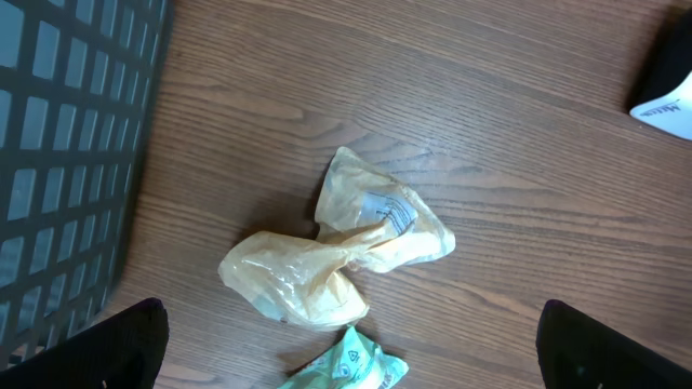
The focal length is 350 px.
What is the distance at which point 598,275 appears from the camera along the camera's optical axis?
1.224 feet

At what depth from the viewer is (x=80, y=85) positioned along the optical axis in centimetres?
21.0

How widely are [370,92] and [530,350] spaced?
12.73 inches

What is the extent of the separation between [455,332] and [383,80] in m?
0.271

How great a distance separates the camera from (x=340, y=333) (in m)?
0.364

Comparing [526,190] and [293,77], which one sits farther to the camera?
[526,190]

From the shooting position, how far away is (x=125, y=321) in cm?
7.4

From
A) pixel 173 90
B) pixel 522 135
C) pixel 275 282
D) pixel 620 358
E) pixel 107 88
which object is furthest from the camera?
pixel 522 135

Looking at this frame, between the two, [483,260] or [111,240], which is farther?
[483,260]

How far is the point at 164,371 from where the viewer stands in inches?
14.08

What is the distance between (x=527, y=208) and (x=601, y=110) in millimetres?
125

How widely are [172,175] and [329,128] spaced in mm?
159

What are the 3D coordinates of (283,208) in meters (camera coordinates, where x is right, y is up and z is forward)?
(-0.063, -0.013, 0.348)

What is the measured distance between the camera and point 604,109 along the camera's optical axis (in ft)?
1.172

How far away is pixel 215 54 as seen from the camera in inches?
13.10

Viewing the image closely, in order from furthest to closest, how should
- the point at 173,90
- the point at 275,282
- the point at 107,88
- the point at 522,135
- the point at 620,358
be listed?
the point at 522,135 > the point at 173,90 > the point at 275,282 > the point at 107,88 > the point at 620,358

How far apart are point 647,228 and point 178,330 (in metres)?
0.503

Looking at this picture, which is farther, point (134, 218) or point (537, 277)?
point (537, 277)

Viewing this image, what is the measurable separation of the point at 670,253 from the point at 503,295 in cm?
19.0

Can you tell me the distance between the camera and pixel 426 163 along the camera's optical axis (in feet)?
1.157

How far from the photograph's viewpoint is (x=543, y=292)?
371 mm

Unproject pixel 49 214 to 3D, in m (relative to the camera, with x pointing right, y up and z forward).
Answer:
(-0.178, -0.011, 0.207)

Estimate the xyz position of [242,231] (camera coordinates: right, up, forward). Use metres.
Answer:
(-0.104, -0.036, 0.348)
